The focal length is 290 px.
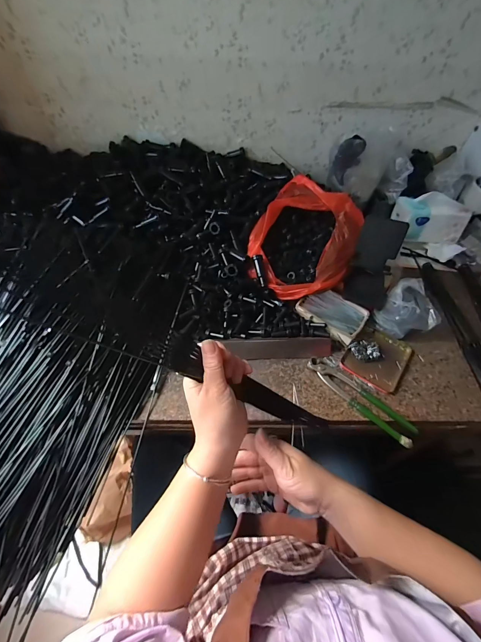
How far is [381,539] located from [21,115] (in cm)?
107.2

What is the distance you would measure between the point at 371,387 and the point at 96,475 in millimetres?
461

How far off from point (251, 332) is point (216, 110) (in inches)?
21.71

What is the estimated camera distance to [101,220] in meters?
0.677

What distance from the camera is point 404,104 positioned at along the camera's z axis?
685mm

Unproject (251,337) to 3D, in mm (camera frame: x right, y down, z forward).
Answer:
(22, 32, 565)

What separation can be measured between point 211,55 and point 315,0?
0.223 metres

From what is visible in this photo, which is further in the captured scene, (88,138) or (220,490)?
(88,138)

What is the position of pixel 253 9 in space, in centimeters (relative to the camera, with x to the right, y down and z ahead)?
(2.6, -60.4, 56.2)

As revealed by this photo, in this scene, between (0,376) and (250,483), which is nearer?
(250,483)

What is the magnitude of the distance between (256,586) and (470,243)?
0.800m

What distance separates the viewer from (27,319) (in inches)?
18.98

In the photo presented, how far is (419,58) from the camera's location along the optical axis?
621 millimetres

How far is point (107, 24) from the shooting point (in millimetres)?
584

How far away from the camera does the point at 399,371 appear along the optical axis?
541 millimetres

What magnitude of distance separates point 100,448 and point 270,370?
0.297 m

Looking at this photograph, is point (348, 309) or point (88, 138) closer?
point (348, 309)

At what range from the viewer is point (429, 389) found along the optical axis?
0.522 meters

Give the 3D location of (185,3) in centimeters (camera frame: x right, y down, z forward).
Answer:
(-10.5, -60.9, 55.8)

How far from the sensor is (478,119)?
70.3cm

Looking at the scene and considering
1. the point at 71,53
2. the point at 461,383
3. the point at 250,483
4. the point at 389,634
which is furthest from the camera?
the point at 71,53

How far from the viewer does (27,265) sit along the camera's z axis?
0.540m

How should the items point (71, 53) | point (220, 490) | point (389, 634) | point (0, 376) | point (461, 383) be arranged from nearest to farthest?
1. point (389, 634)
2. point (220, 490)
3. point (0, 376)
4. point (461, 383)
5. point (71, 53)
